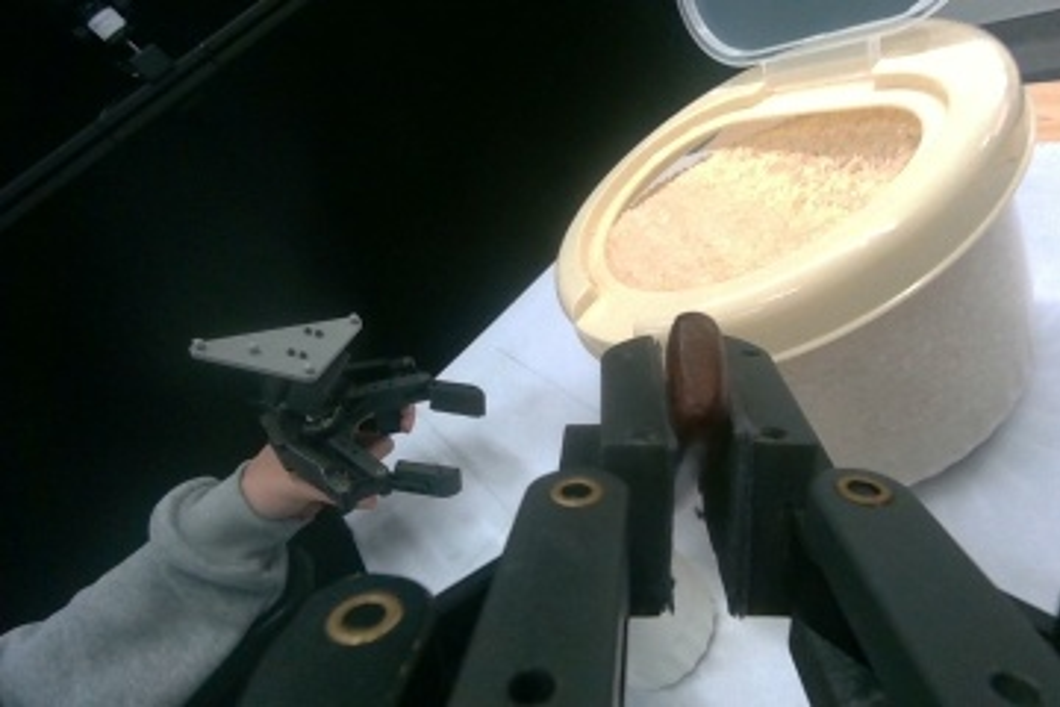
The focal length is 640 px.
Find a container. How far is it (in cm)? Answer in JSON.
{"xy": [805, 213], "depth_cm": 27.1}
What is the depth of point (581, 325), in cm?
26.1
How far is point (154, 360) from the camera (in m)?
1.026
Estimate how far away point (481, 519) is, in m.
0.456
